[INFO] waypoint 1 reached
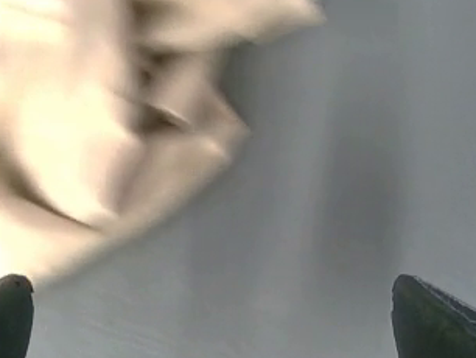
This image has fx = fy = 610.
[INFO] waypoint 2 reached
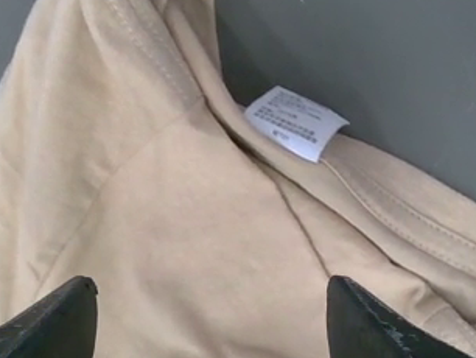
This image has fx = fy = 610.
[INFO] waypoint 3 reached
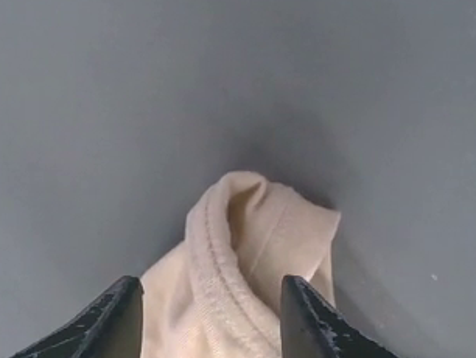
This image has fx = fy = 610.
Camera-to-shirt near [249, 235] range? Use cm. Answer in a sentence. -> The shirt near [249, 235] sits about 18.4cm away.
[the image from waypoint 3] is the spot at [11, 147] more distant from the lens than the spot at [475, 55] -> yes
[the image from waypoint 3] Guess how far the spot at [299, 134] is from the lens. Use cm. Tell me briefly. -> Depth: 20.1cm.
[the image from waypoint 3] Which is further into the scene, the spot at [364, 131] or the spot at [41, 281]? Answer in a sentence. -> The spot at [41, 281] is further away.
